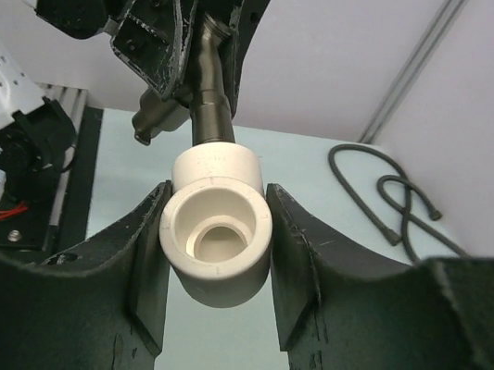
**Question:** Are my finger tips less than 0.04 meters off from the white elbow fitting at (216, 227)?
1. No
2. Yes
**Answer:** 1

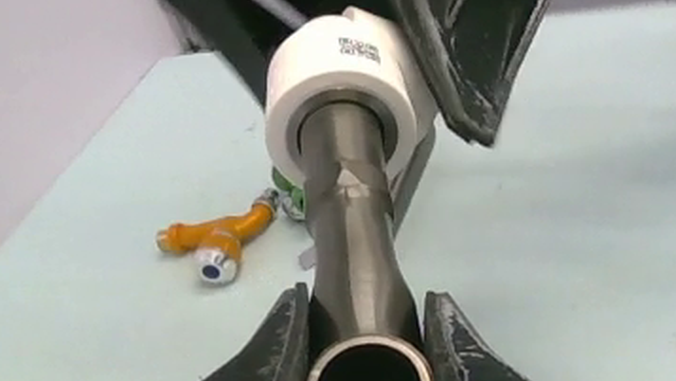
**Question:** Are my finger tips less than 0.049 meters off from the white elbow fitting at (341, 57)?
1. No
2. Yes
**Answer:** 1

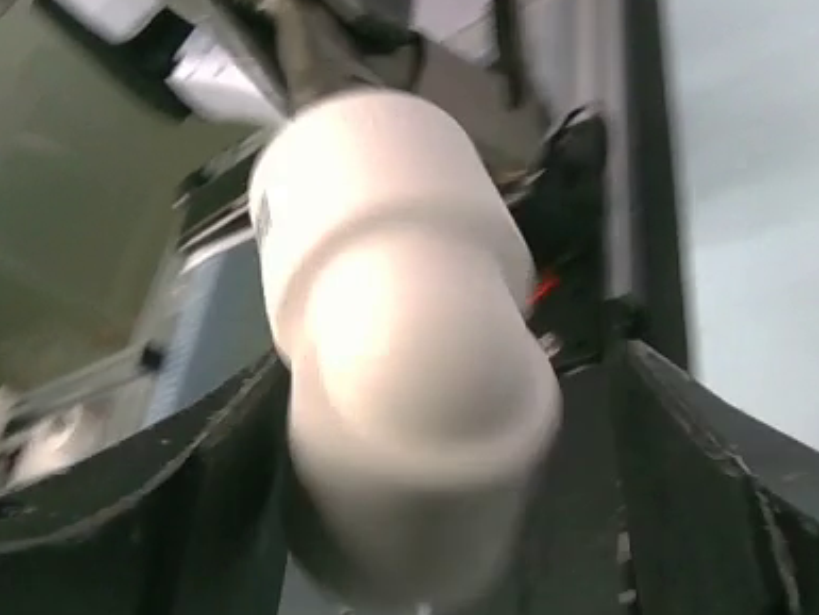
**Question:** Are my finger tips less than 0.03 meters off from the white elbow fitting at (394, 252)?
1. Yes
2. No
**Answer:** 2

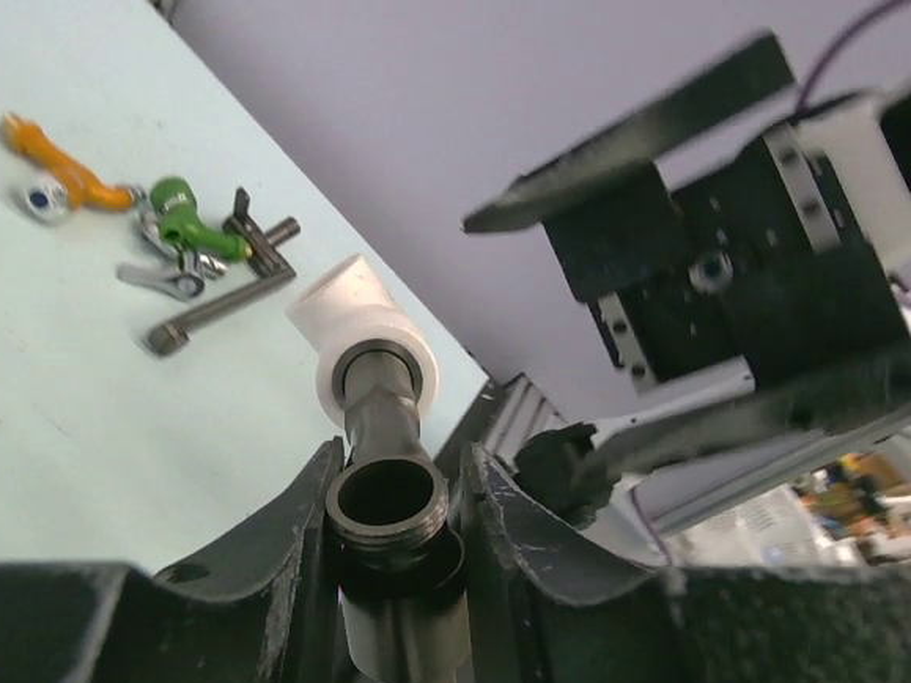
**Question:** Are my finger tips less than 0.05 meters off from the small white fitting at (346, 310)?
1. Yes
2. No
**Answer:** 2

